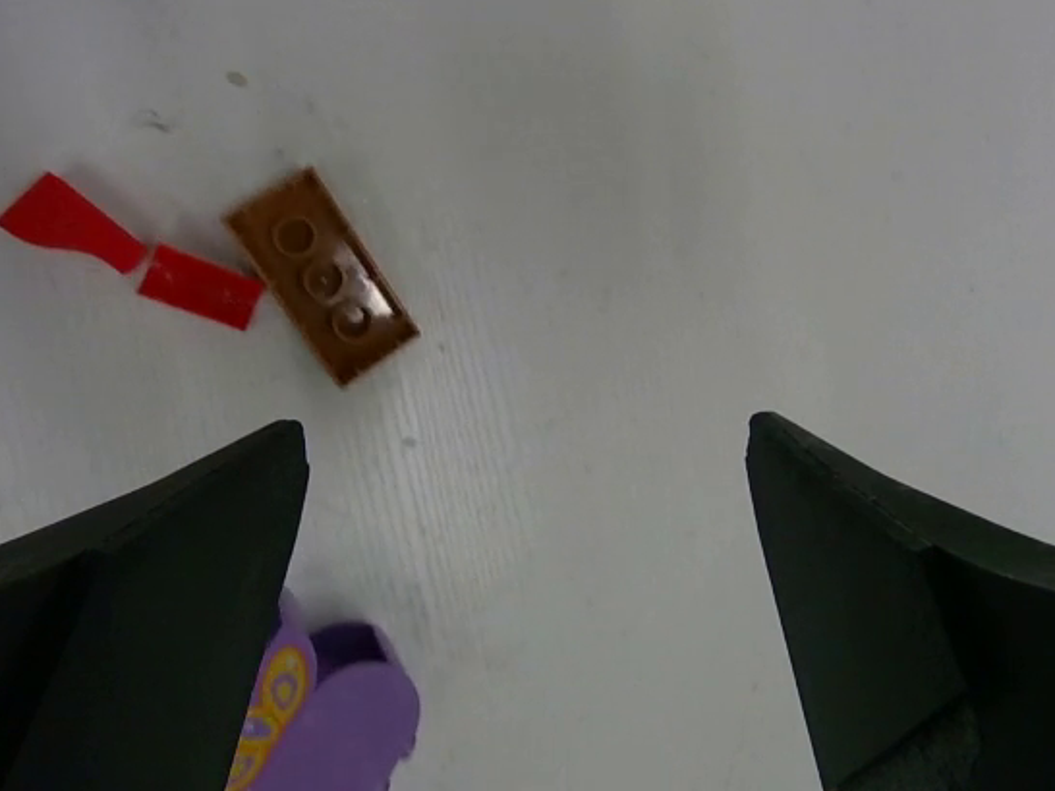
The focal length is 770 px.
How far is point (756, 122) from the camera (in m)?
0.32
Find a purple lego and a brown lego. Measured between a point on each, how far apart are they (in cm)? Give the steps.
Purple lego: at (331, 722), depth ~ 23.1 cm
Brown lego: at (306, 252), depth ~ 23.7 cm
Gap across the image ~ 14.4 cm
Depth gap = 23.7 - 23.1 = 0.6 cm
Total distance = sqrt(gap across the image**2 + depth gap**2) = sqrt(14.4**2 + 0.6**2) = 14.4 cm
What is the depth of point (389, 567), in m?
0.27
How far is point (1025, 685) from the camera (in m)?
0.06
